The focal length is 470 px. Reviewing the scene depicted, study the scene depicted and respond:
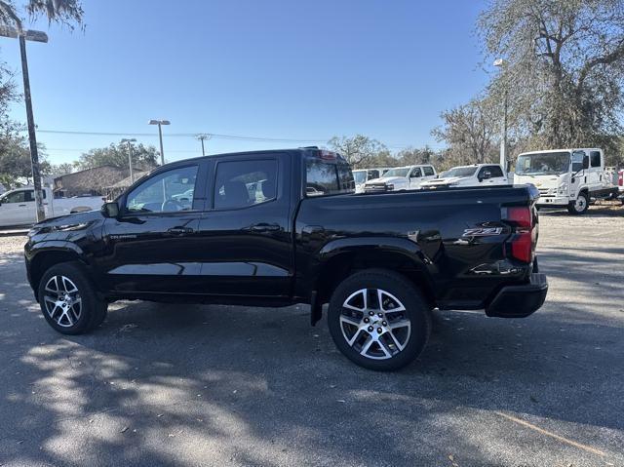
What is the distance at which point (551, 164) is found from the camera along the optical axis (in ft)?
54.4

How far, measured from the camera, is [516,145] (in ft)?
80.3

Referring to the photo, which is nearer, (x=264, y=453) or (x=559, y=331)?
(x=264, y=453)

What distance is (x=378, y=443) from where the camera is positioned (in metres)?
2.90

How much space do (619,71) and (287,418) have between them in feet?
72.6

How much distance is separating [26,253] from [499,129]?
21597mm

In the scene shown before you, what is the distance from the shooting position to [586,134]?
20.1 metres

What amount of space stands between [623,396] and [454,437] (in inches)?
55.5

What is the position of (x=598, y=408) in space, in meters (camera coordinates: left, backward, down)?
(-1.96, -3.19, 1.20)

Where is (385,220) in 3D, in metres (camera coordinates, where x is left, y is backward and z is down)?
(-0.59, -3.74, -0.10)

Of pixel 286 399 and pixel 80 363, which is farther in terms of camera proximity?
pixel 80 363

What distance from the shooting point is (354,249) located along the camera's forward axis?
12.6ft

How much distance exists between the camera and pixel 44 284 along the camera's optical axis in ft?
16.9

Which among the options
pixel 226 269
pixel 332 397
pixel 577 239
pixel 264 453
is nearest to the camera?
pixel 264 453

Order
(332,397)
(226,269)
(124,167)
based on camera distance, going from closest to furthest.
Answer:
(332,397)
(226,269)
(124,167)

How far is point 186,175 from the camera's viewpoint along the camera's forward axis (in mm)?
4609

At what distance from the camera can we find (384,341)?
12.8ft

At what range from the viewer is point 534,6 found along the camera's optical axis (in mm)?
19078

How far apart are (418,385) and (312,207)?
1690mm

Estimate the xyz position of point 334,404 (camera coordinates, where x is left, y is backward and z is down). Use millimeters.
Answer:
(-168, -3420, 1254)

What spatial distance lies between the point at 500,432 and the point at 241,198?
2821 mm

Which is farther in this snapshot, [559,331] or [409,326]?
[559,331]

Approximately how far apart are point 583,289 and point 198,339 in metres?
5.21
